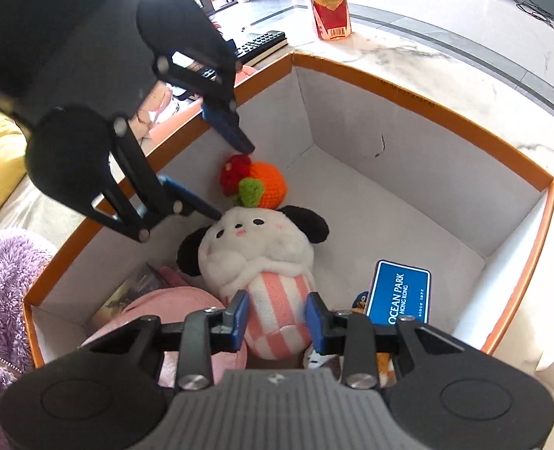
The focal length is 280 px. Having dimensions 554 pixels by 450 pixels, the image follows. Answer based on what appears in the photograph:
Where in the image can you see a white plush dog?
(256,249)

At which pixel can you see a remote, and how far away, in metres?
(260, 42), 0.419 metres

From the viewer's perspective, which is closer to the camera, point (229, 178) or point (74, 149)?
point (74, 149)

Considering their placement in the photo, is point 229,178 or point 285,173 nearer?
point 229,178

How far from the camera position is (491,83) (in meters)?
0.301

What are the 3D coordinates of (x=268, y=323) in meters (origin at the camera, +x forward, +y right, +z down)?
(0.133, -0.004, 0.048)

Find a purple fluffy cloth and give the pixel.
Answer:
[0,279]

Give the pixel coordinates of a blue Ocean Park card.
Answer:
(399, 295)

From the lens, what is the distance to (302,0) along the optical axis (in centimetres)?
168.4

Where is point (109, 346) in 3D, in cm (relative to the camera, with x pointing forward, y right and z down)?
(6.7, -4.9, 3.5)

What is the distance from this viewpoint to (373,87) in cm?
17.2

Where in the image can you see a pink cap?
(168, 310)

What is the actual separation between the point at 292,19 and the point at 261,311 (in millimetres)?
639

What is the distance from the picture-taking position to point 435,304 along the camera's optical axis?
191mm

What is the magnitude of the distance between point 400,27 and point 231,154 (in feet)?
5.157

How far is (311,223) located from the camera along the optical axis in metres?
0.210

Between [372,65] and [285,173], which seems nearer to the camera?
[285,173]

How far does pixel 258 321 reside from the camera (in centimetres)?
13.5

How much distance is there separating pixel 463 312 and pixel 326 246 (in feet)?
0.416

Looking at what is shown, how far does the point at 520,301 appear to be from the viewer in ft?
0.274

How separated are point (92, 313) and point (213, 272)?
0.129 m

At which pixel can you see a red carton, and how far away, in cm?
[329,4], 36.5 cm

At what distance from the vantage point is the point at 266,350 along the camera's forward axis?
131 millimetres
